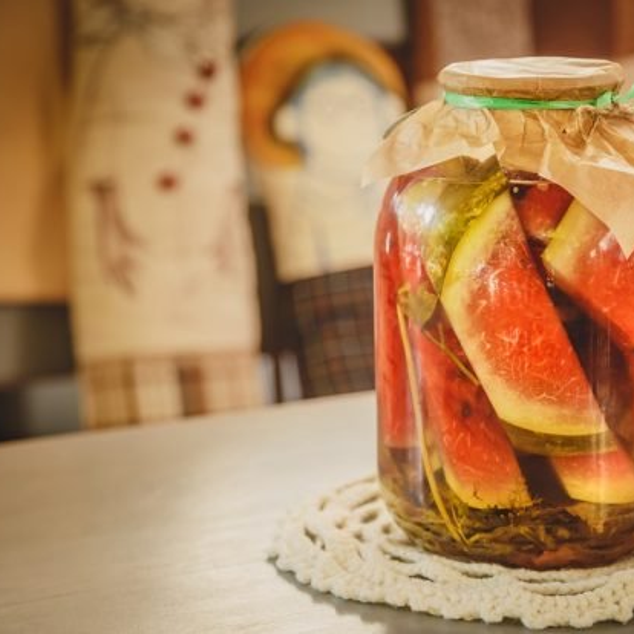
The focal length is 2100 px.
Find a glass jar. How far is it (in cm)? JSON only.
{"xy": [526, 368], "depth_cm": 100.5}
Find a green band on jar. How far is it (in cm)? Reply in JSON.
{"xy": [549, 104], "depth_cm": 101.8}
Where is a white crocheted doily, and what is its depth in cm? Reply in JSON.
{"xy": [500, 593], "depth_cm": 102.0}
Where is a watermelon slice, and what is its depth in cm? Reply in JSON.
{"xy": [628, 326], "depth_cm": 101.3}
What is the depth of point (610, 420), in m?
1.016
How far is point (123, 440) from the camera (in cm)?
135.8
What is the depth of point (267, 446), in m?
1.336
